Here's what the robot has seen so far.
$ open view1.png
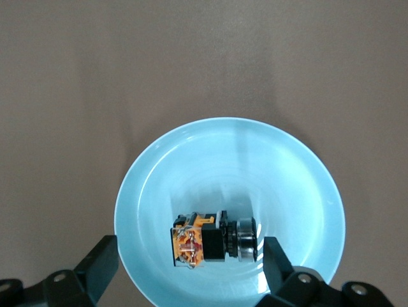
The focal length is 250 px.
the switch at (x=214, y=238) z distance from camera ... 0.189 m
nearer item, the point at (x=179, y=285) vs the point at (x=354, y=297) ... the point at (x=354, y=297)
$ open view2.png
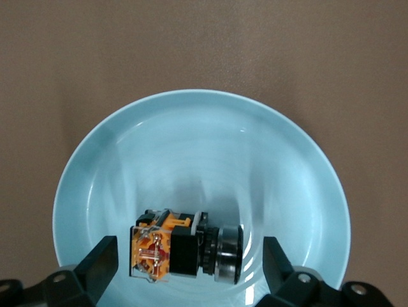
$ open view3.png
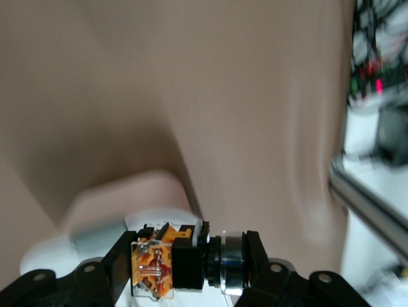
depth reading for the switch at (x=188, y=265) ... 0.138 m
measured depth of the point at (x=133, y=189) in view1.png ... 0.212 m
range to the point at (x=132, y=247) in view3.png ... 0.145 m
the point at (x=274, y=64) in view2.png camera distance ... 0.160 m
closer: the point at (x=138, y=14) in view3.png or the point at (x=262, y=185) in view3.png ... the point at (x=138, y=14) in view3.png
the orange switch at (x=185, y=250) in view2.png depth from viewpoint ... 0.145 m
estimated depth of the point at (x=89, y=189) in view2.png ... 0.170 m
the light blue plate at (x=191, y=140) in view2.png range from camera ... 0.167 m
